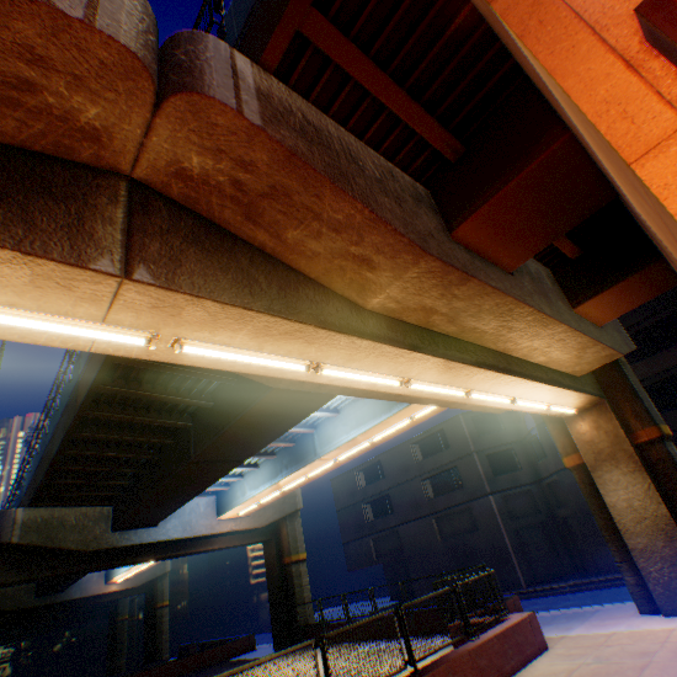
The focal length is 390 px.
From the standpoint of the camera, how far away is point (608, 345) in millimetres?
10670

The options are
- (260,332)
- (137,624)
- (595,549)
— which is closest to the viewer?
(260,332)

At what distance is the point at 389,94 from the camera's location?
19.4ft

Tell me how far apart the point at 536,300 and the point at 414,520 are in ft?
91.2

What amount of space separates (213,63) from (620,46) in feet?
14.3

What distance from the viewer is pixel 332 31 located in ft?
17.1

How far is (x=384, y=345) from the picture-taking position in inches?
254

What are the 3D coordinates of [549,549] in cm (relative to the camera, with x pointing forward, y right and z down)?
(2479, 1395, 1393)

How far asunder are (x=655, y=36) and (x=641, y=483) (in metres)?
14.2

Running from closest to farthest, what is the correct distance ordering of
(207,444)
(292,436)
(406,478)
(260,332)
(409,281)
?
(260,332) < (409,281) < (207,444) < (292,436) < (406,478)

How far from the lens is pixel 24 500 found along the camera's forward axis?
21368 millimetres

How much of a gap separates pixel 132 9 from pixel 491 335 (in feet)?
24.8

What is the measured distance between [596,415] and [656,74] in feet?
46.1

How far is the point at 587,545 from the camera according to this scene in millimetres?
21974

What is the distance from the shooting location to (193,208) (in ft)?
17.1

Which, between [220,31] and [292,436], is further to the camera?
[292,436]

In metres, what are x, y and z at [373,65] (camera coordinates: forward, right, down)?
(5.58, 0.50, -3.78)

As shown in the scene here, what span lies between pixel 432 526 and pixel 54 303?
3125 centimetres

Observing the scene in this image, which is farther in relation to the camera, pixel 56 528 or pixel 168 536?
pixel 168 536

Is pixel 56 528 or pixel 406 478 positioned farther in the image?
pixel 406 478

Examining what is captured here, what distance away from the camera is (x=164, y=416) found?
45.6ft

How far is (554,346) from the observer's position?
9.65 m

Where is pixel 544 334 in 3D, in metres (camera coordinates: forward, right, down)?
(8.90, 4.80, -0.09)
